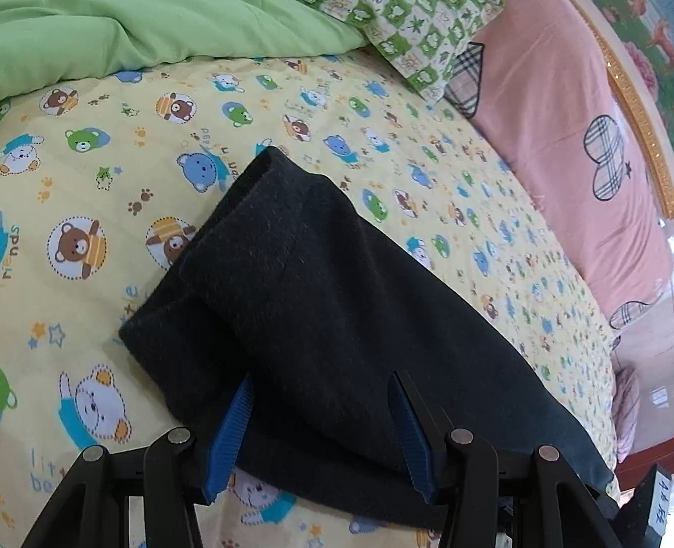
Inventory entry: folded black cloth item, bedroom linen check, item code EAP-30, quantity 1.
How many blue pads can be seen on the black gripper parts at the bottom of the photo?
Two blue pads
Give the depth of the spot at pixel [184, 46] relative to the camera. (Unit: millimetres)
184 mm
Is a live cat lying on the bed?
No, there is no live cat on the bed.
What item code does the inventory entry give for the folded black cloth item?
The item code is EAP-30.
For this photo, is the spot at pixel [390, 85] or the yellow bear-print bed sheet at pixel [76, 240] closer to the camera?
The yellow bear-print bed sheet at pixel [76, 240]
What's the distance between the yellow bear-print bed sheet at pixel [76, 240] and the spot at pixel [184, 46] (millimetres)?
193 mm
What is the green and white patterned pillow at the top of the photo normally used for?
Resting the head on
